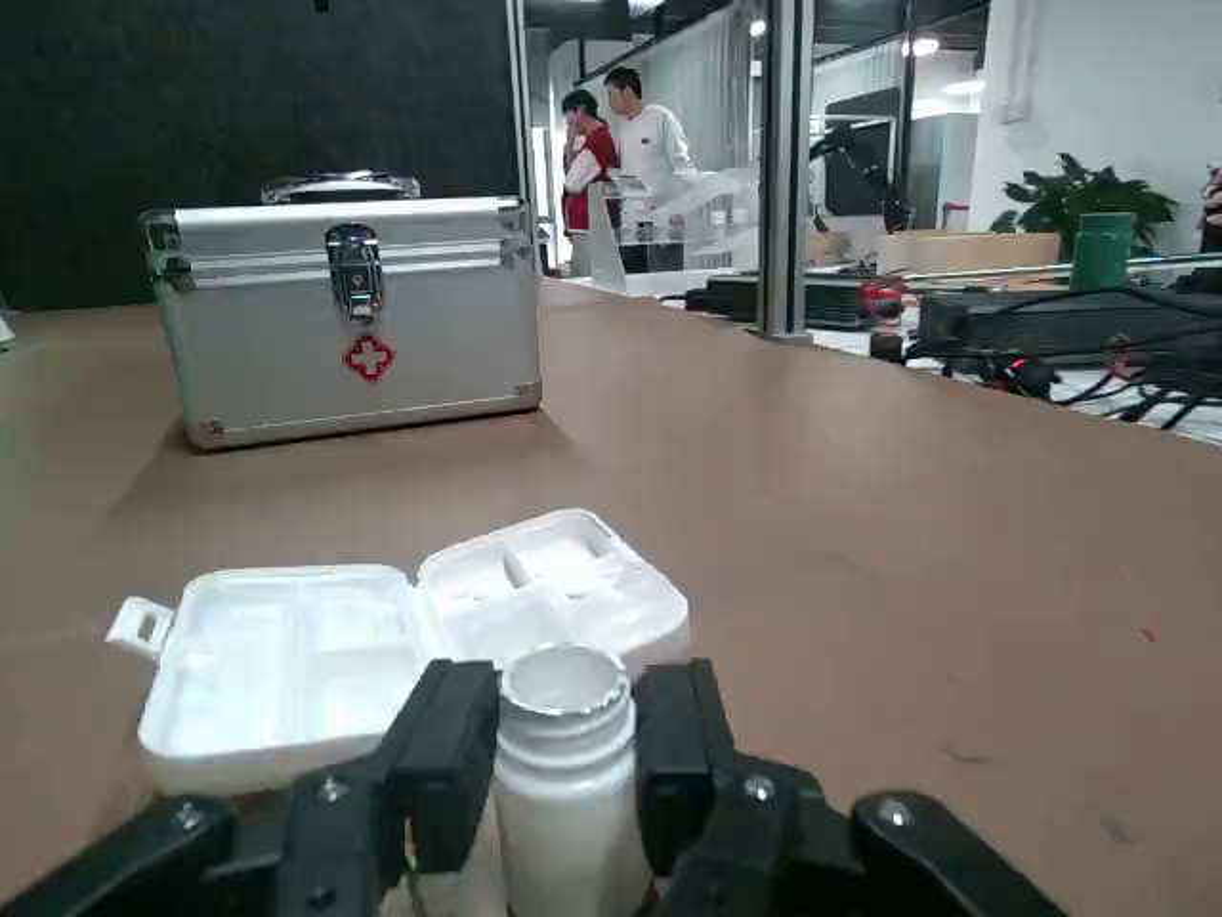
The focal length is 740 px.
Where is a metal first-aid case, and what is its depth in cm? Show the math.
Position in the image: (319, 319)
Opposite edges: (167, 331), (534, 298)
Size in pixels = √((534 - 167)² + (331 - 298)²) = 368 px
Physical size ≈ 24.2 cm
Distance from the camera = focal length · physical size / size in pixels = 740 · 24.2 / 368 = 48.7 cm
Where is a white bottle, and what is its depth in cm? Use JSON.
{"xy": [566, 765], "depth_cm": 13.0}
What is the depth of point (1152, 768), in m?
0.193
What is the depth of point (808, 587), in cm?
29.4
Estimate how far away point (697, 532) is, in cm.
35.0
